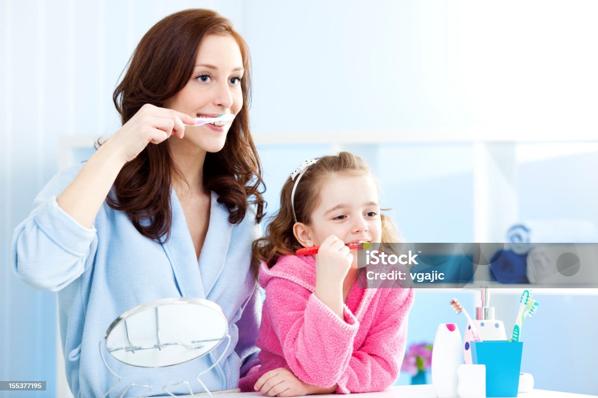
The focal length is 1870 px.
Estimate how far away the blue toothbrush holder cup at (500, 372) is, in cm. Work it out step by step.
Opposite edges: (497, 340), (497, 397)
Actual size parallel to the image plane: about 9.2 cm
Size in the image = 397 - 340 = 57 px
Distance = focal length * actual size / size in the image = 1870 * 9.2 / 57 = 301.8 cm
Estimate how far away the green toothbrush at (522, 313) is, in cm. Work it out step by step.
Opposite edges: (530, 291), (516, 342)
Actual size parallel to the image plane: about 8.6 cm
Size in the image = sqrt((530 - 516)^2 + (342 - 291)^2) = 53 px
Distance = focal length * actual size / size in the image = 1870 * 8.6 / 53 = 303.4 cm
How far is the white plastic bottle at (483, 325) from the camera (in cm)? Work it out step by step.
Opposite edges: (487, 288), (466, 363)
Actual size parallel to the image plane: about 12.7 cm
Size in the image = sqrt((487 - 466)^2 + (363 - 288)^2) = 78 px
Distance = focal length * actual size / size in the image = 1870 * 12.7 / 78 = 304.5 cm
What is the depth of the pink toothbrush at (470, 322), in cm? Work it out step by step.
Opposite edges: (452, 298), (481, 341)
Actual size parallel to the image plane: about 8.3 cm
Size in the image = sqrt((481 - 452)^2 + (341 - 298)^2) = 52 px
Distance = focal length * actual size / size in the image = 1870 * 8.3 / 52 = 298.5 cm
